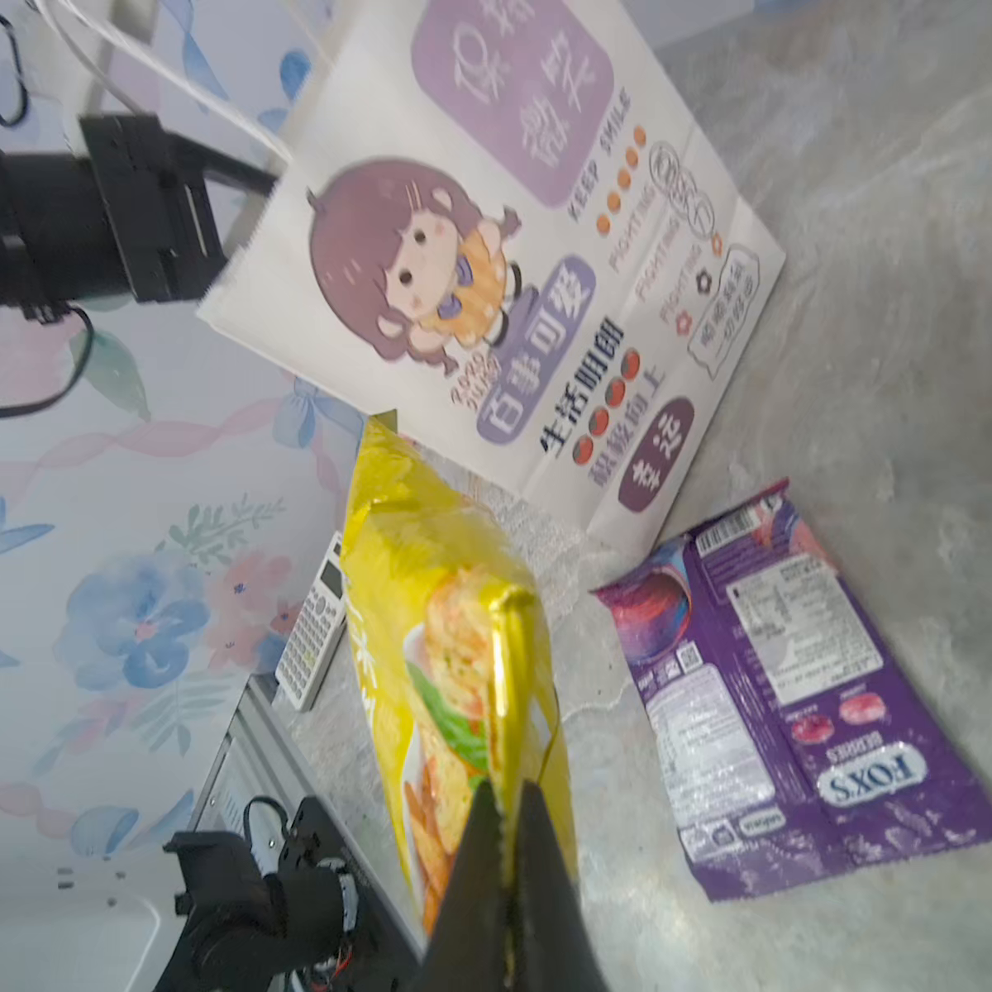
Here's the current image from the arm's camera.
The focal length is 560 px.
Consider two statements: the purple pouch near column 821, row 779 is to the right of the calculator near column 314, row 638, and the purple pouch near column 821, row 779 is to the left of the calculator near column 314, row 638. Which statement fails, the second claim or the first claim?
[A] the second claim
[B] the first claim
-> A
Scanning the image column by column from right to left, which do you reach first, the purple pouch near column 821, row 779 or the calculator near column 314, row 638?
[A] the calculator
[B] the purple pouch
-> B
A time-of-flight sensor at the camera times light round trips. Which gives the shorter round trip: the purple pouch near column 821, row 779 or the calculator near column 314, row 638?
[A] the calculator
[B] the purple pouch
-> B
